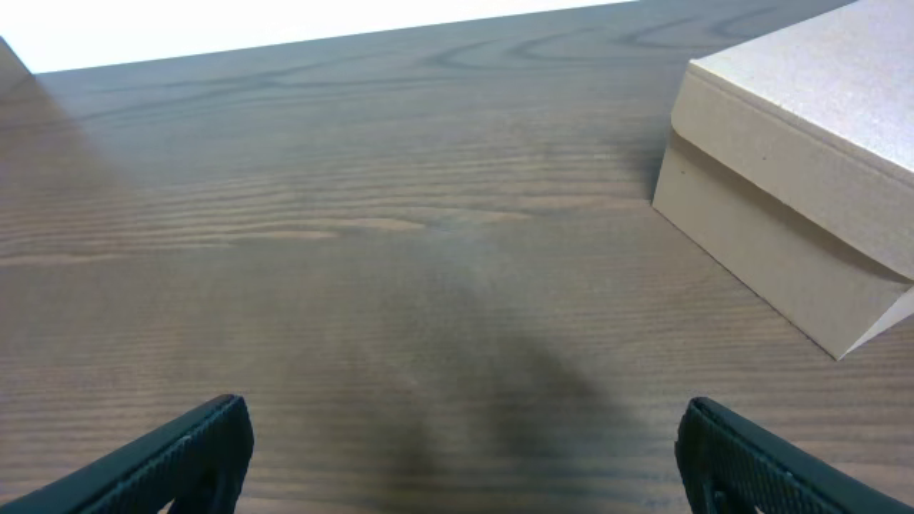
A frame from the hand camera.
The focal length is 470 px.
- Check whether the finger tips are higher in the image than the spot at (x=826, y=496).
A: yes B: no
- A
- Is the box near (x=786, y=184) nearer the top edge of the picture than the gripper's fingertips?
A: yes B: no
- A
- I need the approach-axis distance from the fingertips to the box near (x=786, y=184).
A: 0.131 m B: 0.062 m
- A
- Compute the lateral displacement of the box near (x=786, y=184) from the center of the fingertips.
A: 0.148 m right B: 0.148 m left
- A
